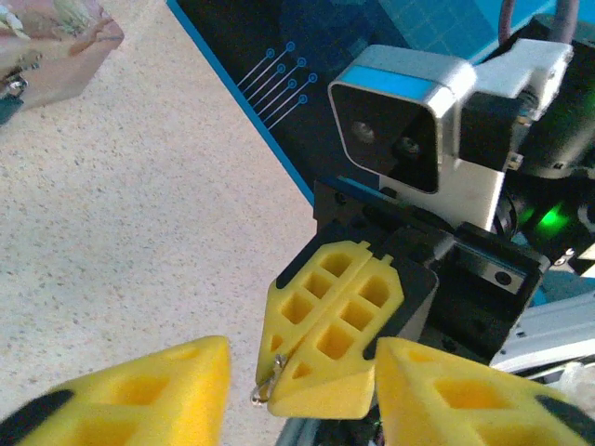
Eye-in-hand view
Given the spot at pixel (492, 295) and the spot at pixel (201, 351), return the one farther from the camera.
the spot at pixel (492, 295)
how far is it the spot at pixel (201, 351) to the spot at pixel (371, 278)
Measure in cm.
7.3 cm
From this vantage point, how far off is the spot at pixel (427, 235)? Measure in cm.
14.2 cm
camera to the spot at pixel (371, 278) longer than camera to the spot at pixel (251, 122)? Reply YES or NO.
NO
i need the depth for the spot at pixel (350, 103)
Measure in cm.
12.1 cm
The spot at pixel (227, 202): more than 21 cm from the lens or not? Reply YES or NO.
YES
